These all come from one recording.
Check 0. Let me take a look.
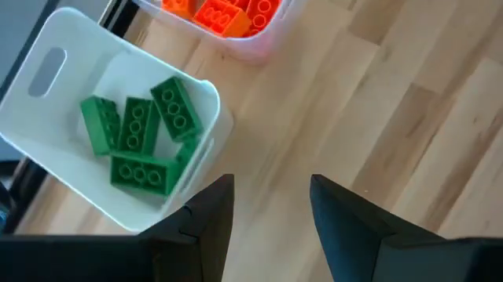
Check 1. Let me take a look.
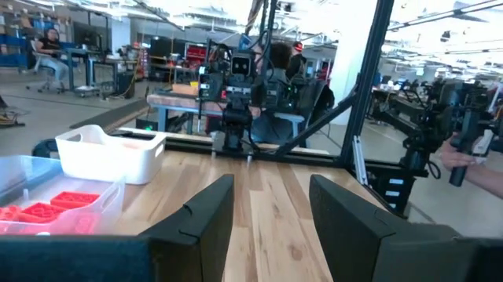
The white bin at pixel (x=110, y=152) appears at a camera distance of 50.8 cm.
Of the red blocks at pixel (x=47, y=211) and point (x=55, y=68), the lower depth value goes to the red blocks at pixel (x=47, y=211).
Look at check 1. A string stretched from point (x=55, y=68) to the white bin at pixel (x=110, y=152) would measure 532.3 cm.
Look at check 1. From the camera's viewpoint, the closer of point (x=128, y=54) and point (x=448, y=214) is point (x=448, y=214).
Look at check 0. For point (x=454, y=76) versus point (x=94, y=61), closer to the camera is point (x=454, y=76).
